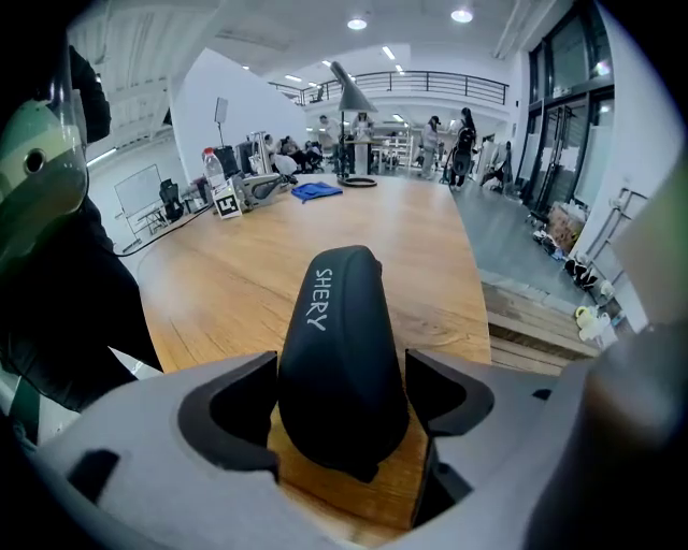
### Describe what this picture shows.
A gripper is positioned around a black case on a wooden table, with a lamp, a bottle and a blue cloth farther back and people in a large bright room behind.

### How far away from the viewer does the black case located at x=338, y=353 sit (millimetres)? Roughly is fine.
93mm

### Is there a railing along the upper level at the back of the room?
Yes, a dark railing runs along the upper level.

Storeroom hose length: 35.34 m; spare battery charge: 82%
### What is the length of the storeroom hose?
The storeroom hose is 35.34 m long.

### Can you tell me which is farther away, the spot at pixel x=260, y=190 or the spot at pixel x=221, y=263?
the spot at pixel x=260, y=190

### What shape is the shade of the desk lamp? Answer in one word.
Cone

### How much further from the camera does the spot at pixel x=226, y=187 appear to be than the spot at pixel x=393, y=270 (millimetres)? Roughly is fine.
142mm

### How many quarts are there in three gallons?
There are 12 quarts in three gallons.

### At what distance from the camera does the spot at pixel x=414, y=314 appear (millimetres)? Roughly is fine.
152mm

